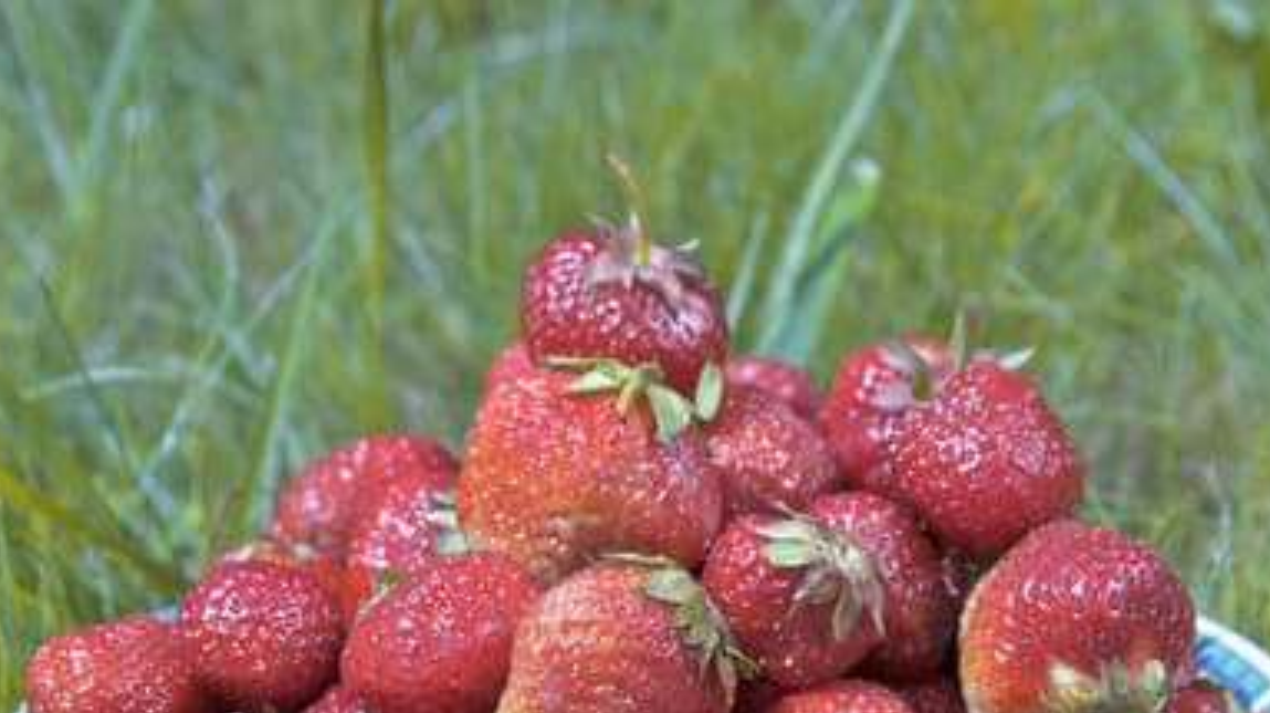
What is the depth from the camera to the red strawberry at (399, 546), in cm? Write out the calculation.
Opposite edges: (451, 473), (352, 620)
Actual size parallel to the image plane: about 3.0 cm
Apparent size = sqrt((451 - 352)^2 + (620 - 473)^2) = 177 px
Focal length: about 3550 px
Depth = focal length * actual size / apparent size = 3550 * 3.0 / 177 = 60.2 cm
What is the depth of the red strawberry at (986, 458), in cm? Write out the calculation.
Opposite edges: (935, 380), (1024, 534)
Actual size parallel to the image plane: about 2.9 cm
Apparent size = sqrt((1024 - 935)^2 + (534 - 380)^2) = 178 px
Depth = focal length * actual size / apparent size = 3550 * 2.9 / 178 = 57.8 cm
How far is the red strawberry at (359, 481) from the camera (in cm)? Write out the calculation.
Opposite edges: (280, 541), (425, 438)
Actual size parallel to the image plane: about 3.1 cm
Apparent size = sqrt((425 - 280)^2 + (541 - 438)^2) = 178 px
Depth = focal length * actual size / apparent size = 3550 * 3.1 / 178 = 61.8 cm
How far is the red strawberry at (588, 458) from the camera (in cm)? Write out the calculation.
Opposite edges: (455, 488), (722, 488)
Actual size parallel to the image plane: about 4.3 cm
Apparent size = 722 - 455 = 267 px
Depth = focal length * actual size / apparent size = 3550 * 4.3 / 267 = 57.2 cm
